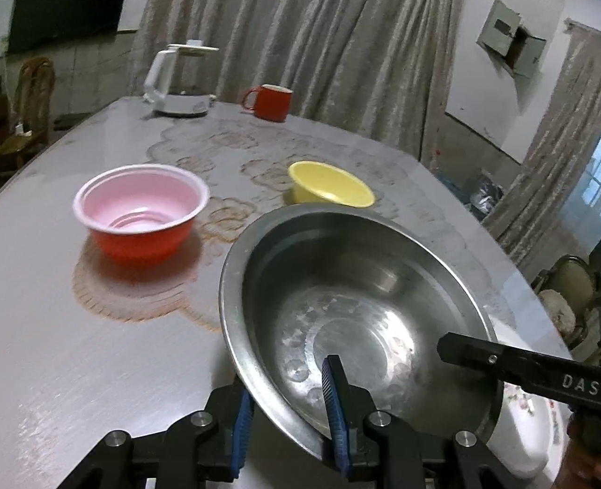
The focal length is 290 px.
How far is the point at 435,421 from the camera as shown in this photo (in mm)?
134

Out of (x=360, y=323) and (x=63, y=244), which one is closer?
(x=360, y=323)

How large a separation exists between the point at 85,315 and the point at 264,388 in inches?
6.48

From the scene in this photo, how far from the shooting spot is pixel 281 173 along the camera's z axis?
44.8 centimetres

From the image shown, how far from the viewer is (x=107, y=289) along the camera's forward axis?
19.0 cm

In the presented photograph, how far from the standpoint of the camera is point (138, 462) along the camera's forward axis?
2.03 inches

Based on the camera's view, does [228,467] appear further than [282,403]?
No

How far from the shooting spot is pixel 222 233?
28.7 cm

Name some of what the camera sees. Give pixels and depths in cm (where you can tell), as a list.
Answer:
- table (33,344)
- pink-lined red plastic bowl (141,218): 25.9 cm

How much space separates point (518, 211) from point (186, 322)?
2667 millimetres

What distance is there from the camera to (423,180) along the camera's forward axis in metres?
0.734

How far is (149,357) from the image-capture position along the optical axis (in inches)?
6.38

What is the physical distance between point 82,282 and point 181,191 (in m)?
0.124

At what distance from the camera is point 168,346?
0.174 m

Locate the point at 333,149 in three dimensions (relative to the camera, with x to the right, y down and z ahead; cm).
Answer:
(7.7, -22.3, 65.0)

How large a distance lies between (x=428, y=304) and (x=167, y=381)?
0.188 m

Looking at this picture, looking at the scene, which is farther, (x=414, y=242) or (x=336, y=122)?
(x=336, y=122)

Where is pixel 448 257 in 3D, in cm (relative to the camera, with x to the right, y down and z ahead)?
(23.8, 1.3, 42.1)
